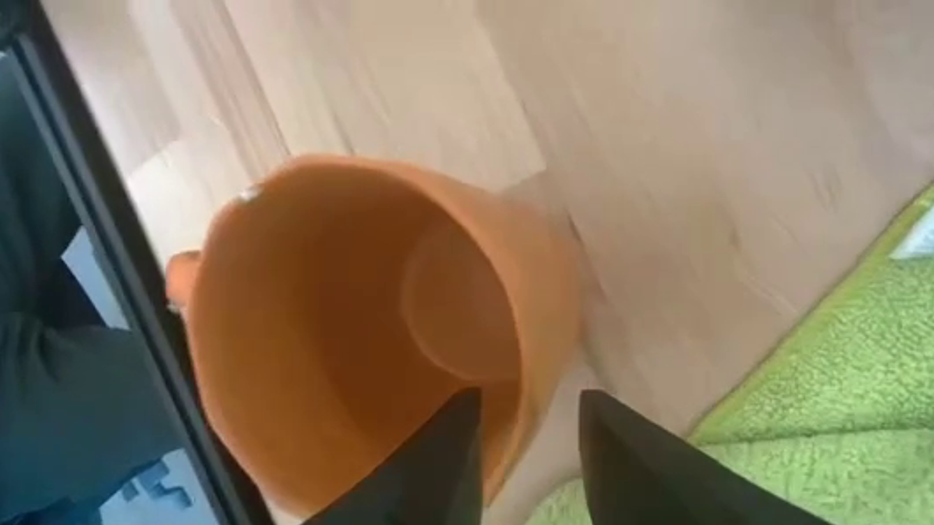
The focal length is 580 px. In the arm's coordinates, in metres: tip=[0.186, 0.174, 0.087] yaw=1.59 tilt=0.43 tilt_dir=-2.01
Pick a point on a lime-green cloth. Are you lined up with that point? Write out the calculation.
Lime-green cloth: pixel (887, 421)
Spot straight below the gripper: (631, 327)
Offset right in the picture ≈ 0.078 m
Offset up in the picture ≈ -0.022 m
Picture right, in the arm's axes = (cos(yaw), sin(yaw)) = (cos(1.59), sin(1.59)) = (-0.019, 1.000)
Picture up, in the arm's axes = (-sin(yaw), cos(yaw)) = (-1.000, -0.019)
Move = offset right × picture right + offset up × picture up = 0.078 × (-0.019, 1.000) + (-0.022) × (-1.000, -0.019) = (0.021, 0.078) m
Goal = tip + move = (0.186, 0.174) + (0.021, 0.078) = (0.207, 0.252) m
Distance to move = √(0.021² + 0.078²) = 0.081 m
Lined up (within 0.02 m)? 0.081 ≥ 0.02, so no
